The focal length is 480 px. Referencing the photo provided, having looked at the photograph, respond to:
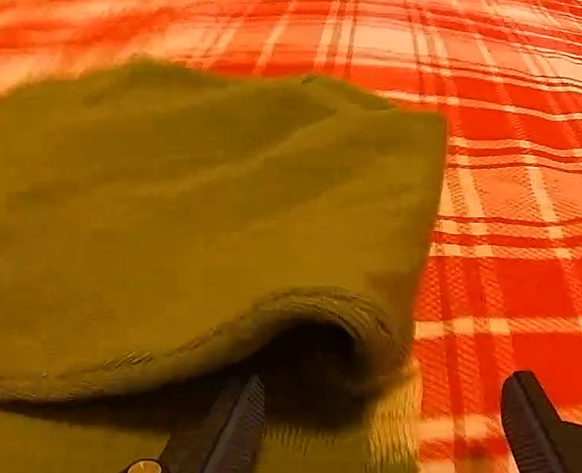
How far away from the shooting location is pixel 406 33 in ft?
1.055

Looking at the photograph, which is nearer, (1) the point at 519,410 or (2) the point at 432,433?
(1) the point at 519,410

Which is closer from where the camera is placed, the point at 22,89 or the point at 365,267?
the point at 365,267

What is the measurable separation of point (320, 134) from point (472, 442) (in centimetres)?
13.9

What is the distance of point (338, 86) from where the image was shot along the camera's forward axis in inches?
9.24

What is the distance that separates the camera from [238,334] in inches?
4.69

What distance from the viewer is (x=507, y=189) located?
196 millimetres

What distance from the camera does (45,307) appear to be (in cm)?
14.8

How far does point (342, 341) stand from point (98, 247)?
0.324 ft

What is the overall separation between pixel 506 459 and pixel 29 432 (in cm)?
14.0

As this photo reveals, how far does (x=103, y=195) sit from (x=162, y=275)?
0.194 feet

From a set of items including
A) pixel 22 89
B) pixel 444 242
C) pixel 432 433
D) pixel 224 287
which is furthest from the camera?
pixel 22 89

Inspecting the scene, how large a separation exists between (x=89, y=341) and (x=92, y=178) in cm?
8.9

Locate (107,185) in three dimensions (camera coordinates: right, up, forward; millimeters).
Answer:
(-80, 22, 194)

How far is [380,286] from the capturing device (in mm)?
134

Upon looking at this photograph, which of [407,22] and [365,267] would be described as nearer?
[365,267]

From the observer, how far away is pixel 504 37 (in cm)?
33.9

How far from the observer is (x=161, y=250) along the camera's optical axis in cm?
16.3

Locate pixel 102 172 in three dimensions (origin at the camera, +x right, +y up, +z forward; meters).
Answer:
(-0.085, 0.028, 0.200)

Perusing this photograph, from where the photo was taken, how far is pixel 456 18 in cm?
36.0

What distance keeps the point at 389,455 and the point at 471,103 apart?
0.678 feet

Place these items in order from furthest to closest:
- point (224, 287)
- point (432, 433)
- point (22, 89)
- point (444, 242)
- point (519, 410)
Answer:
point (22, 89)
point (444, 242)
point (224, 287)
point (432, 433)
point (519, 410)

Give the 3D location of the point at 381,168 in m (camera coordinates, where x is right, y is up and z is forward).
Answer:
(0.037, 0.028, 0.190)
